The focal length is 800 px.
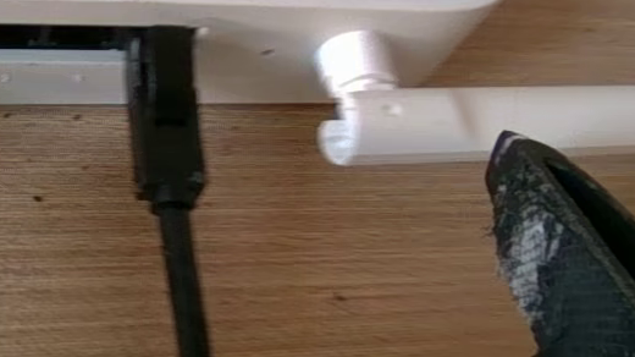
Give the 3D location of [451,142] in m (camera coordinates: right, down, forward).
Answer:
(0.025, -0.007, 0.163)

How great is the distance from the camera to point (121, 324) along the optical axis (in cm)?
13.9

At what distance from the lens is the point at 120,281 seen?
14.3 centimetres

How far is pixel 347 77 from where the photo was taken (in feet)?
0.520

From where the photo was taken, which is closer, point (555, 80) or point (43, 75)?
point (43, 75)

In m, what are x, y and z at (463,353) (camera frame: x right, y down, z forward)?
(0.027, 0.034, 0.164)

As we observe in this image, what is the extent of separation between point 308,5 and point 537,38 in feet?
0.294

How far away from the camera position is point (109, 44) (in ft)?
0.471

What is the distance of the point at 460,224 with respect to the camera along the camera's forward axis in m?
0.180

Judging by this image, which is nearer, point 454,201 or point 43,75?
point 43,75

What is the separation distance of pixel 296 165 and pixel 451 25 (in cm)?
4.1

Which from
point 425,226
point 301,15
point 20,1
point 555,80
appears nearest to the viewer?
point 20,1

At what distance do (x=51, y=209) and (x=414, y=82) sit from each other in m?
0.083

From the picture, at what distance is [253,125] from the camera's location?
0.173 meters

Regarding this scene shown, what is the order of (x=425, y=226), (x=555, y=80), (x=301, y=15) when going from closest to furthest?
(x=301, y=15) < (x=425, y=226) < (x=555, y=80)

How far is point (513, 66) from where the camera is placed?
211mm

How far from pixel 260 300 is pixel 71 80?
0.056 m

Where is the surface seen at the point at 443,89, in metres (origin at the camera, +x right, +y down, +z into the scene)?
(0.024, -0.017, 0.166)

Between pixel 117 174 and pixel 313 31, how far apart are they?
4.7 cm

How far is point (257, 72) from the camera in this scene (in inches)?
6.39

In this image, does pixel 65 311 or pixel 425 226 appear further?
pixel 425 226

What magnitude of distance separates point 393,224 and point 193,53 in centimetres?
5.9

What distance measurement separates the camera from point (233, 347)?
0.477 feet
